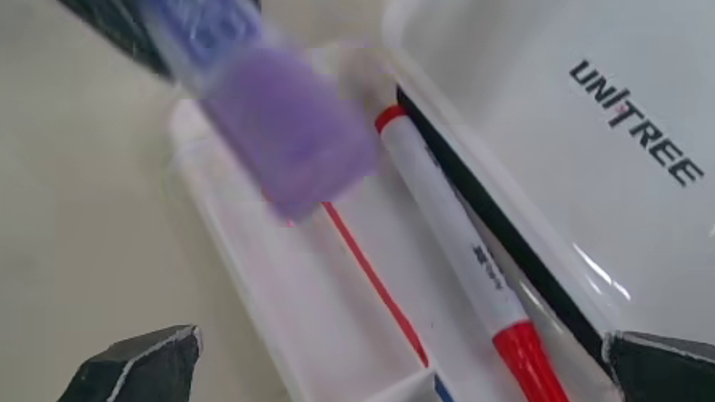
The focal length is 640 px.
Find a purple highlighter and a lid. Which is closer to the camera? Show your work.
Purple highlighter: pixel (305, 143), depth: about 13.5 cm
Lid: pixel (664, 125), depth: about 18.5 cm
Comparison: 13.5 < 18.5
Closer to the camera: purple highlighter
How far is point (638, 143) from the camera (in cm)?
19.0
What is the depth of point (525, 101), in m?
0.216
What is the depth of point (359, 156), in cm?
13.8
